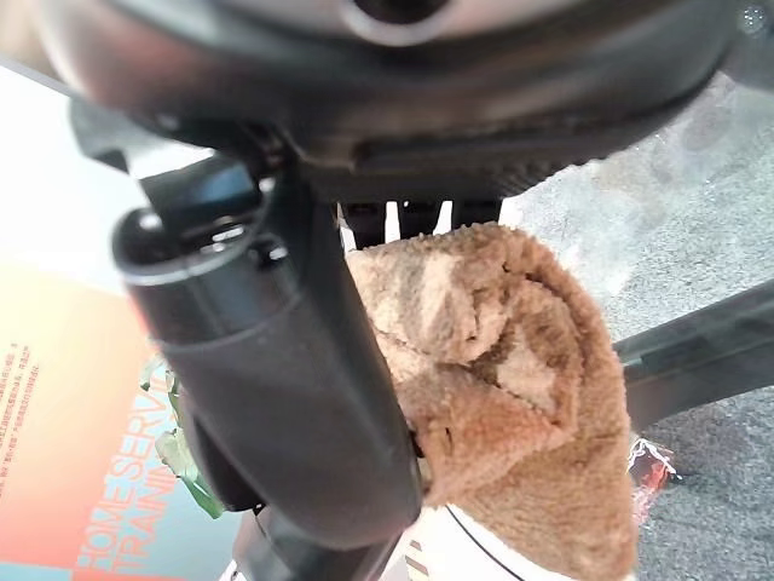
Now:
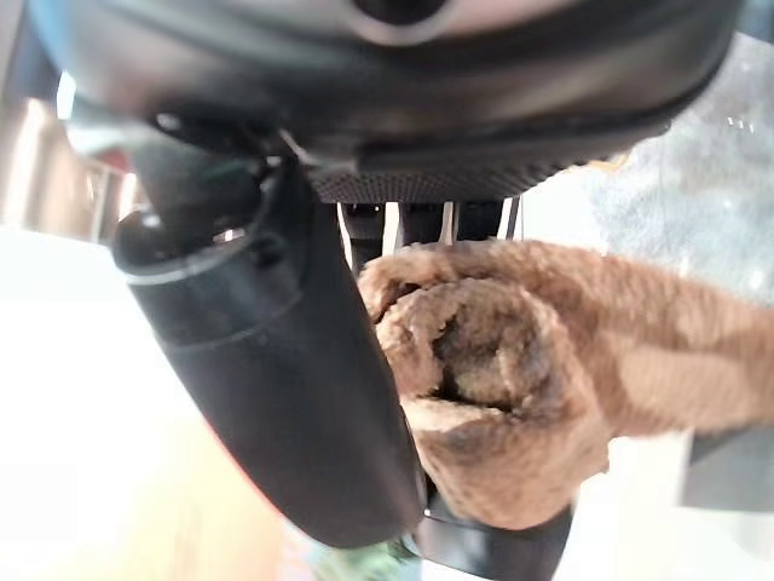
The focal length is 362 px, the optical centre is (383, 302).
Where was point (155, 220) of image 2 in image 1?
on the gripper
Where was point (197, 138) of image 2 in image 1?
on the gripper
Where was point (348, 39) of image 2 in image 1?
on the gripper
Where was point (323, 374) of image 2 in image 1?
on the gripper
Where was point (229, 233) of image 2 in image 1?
moved
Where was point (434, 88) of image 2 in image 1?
on the gripper
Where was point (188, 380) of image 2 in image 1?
on the gripper
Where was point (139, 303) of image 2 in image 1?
on the gripper
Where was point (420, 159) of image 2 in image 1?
on the gripper
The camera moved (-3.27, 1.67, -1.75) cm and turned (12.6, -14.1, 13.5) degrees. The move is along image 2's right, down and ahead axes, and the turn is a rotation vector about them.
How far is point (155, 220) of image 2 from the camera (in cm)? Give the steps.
Match in image 1: it moves with the camera, so can't triangulate
Depth by eye: about 5.4 cm
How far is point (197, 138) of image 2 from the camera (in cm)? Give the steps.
Match in image 1: it moves with the camera, so can't triangulate
Depth by eye: about 4.7 cm
